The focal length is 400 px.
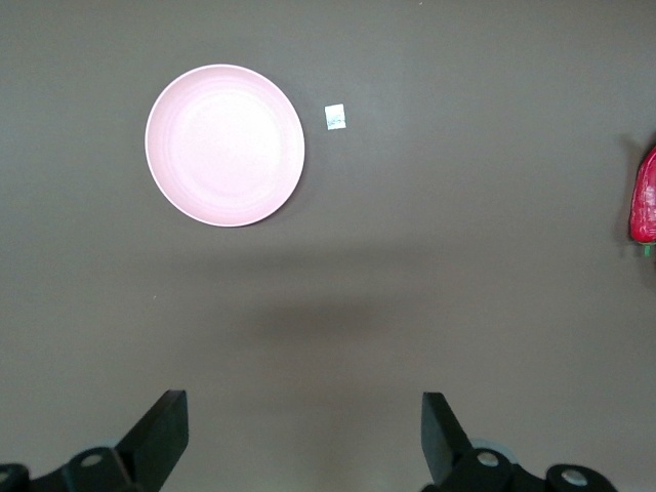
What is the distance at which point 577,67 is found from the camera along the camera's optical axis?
1.697 ft

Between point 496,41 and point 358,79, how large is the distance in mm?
185

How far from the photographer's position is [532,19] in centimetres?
50.5

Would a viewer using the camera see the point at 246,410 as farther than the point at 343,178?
Yes

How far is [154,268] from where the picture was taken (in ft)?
1.80

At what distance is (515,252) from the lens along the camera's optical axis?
0.56m

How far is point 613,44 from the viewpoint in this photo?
0.51 m

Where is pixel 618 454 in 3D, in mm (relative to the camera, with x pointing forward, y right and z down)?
(631, 460, 326)

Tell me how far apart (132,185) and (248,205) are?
157mm

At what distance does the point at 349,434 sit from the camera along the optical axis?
1.994ft

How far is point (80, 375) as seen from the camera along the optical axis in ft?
1.89

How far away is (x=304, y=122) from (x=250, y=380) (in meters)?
0.38

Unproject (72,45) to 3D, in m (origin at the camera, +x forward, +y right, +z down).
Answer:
(0.492, -0.324, -0.256)

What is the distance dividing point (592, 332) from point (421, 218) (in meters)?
0.32

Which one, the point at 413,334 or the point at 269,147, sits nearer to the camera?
the point at 269,147

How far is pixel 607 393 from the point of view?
0.61 metres
